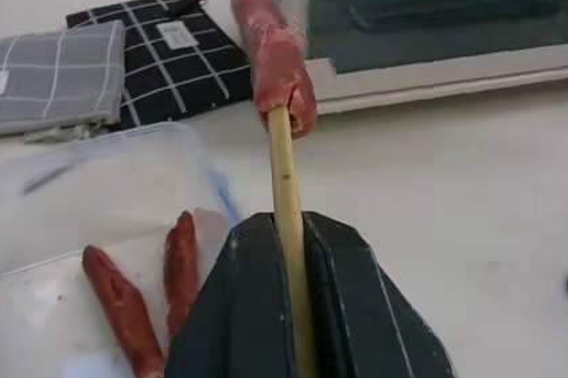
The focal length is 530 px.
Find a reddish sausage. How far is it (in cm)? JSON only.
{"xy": [276, 74], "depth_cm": 11.8}
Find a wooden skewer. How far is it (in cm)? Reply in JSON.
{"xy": [287, 211], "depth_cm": 8.9}
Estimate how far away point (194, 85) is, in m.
0.415
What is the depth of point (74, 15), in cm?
54.1
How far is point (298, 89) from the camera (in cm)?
11.5
